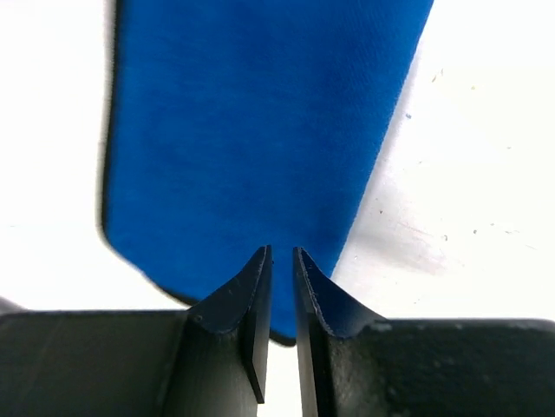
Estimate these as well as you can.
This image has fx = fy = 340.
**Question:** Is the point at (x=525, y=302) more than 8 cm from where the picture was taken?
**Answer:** Yes

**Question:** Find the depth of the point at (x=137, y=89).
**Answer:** 18.6 cm

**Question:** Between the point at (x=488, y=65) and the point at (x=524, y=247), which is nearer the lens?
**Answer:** The point at (x=488, y=65)

